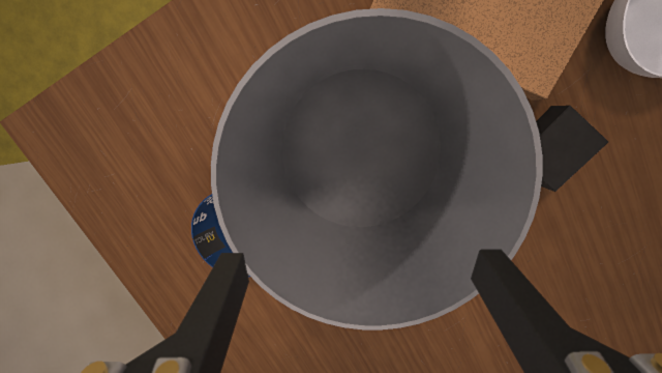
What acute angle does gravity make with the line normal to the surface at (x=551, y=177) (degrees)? 1
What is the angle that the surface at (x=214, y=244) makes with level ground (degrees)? 56
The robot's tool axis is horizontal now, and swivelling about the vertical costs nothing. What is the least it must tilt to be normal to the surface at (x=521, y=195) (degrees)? 0
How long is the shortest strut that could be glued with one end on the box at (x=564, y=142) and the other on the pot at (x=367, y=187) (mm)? 62
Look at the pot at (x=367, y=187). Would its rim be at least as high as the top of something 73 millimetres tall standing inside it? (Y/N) Y
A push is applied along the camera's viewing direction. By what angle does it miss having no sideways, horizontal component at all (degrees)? 15
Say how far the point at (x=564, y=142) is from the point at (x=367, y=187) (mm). 186
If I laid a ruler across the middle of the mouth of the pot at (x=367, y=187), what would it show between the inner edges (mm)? 170
